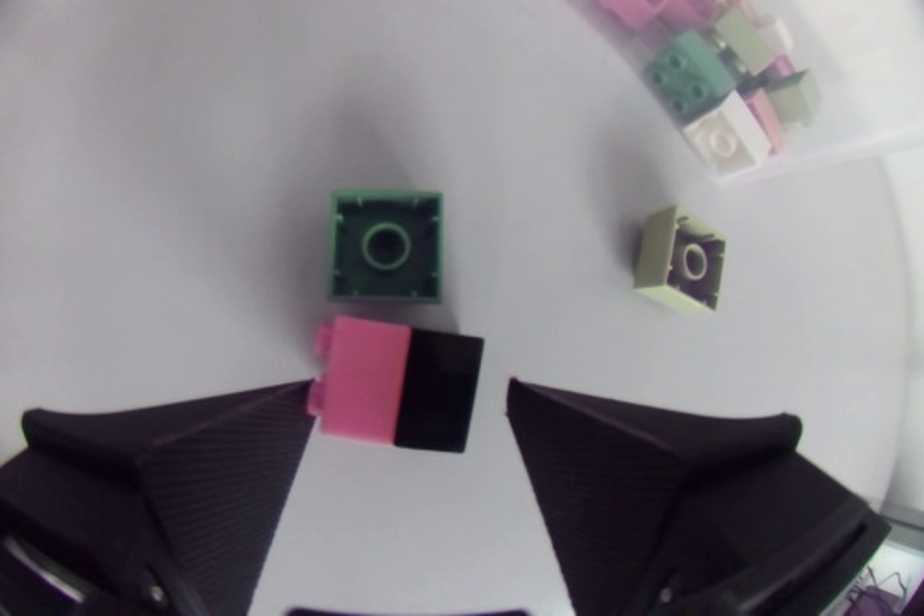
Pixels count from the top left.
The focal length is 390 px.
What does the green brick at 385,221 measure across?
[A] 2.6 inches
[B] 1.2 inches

B

